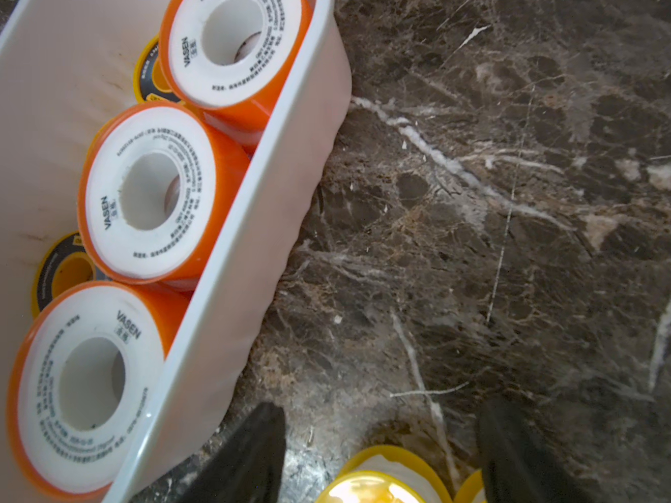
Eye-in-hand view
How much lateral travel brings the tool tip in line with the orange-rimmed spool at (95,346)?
115 millimetres to the left.
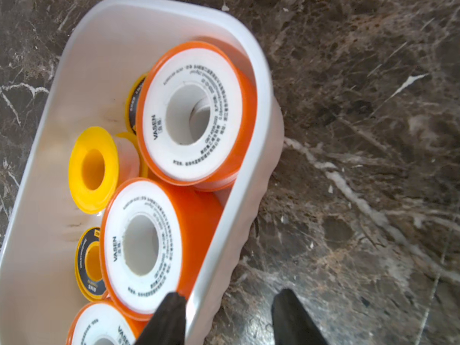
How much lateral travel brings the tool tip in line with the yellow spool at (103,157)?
88 millimetres to the left.
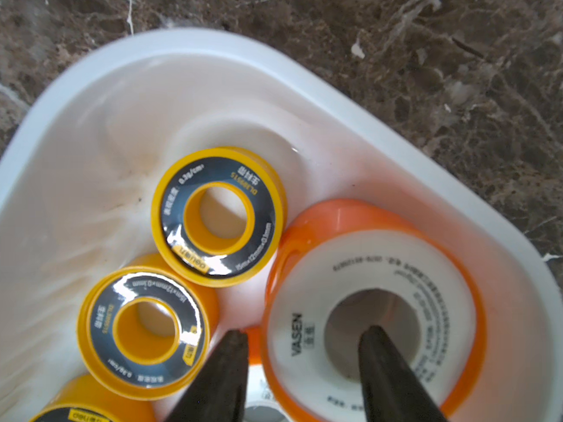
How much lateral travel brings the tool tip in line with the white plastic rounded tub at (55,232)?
87 millimetres to the left.
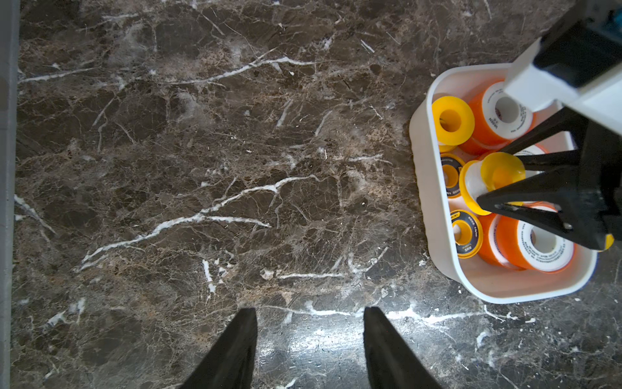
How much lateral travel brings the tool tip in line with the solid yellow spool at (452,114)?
180 millimetres to the right.
